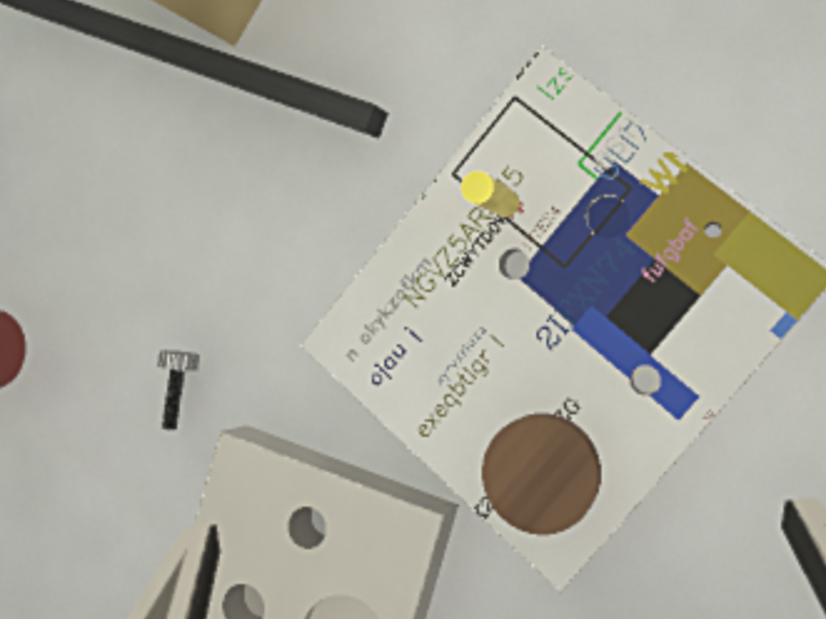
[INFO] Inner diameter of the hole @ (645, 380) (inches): 0.4
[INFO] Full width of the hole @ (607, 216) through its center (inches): 0.5
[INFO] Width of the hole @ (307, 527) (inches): 0.5
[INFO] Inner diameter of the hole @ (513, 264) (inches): 0.4
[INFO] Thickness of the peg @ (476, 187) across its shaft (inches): 0.4
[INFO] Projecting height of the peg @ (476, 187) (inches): 1.6
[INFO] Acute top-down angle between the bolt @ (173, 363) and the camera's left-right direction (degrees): 82
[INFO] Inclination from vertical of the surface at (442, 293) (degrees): 90
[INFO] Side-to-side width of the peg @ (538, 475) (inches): 1.4
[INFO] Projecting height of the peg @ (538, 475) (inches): 0.4
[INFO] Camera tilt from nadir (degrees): 17
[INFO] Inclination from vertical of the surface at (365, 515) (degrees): 90
